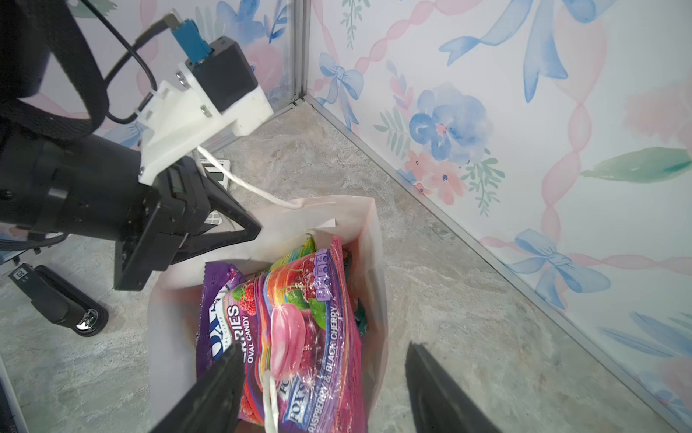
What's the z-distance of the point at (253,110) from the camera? 15.8 centimeters
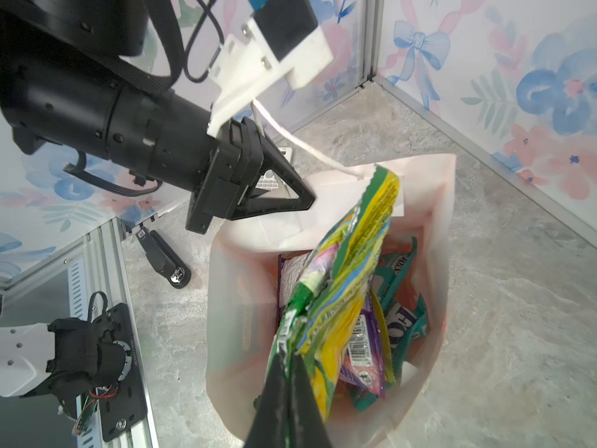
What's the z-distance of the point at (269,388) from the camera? 6.9 centimeters
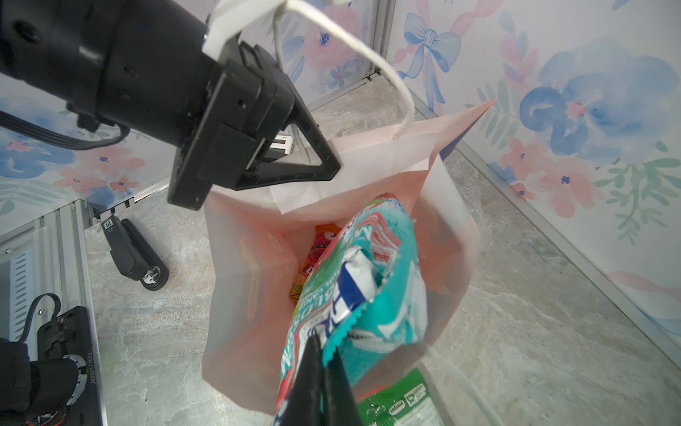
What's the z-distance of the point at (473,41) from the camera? 39.6 centimeters
